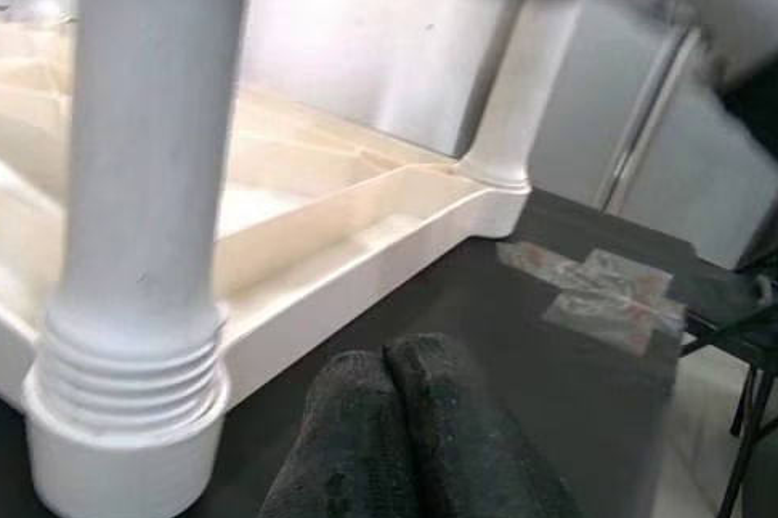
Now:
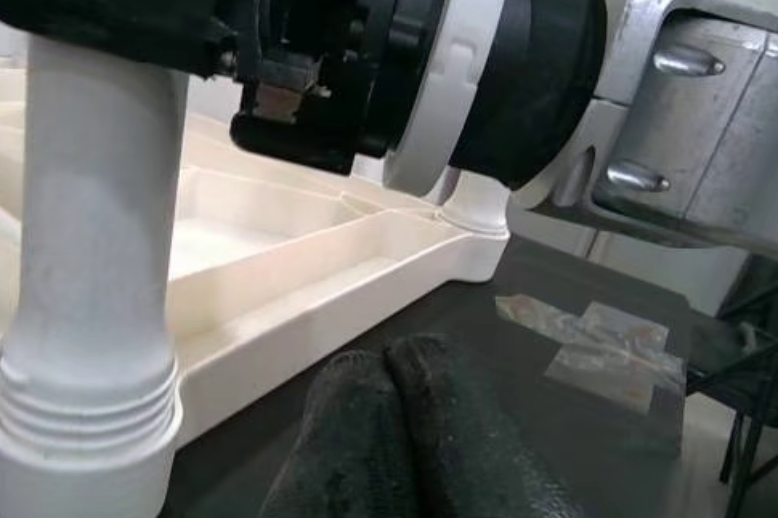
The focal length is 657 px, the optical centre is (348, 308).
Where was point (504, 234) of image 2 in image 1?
[525, 189]
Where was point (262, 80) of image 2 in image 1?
moved
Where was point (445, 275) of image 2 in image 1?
[465, 231]
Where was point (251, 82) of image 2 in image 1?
moved
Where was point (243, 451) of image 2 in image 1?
[283, 419]
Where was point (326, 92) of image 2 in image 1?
moved
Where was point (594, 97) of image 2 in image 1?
moved
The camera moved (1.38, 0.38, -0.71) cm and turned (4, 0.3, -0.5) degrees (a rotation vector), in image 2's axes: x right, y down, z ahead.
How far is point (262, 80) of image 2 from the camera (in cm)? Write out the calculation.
In image 1: it moved, so can't triangulate
Depth by eye ≈ 12.7 cm
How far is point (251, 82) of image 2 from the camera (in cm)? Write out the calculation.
In image 1: it moved, so can't triangulate
Depth by eye ≈ 12.9 cm
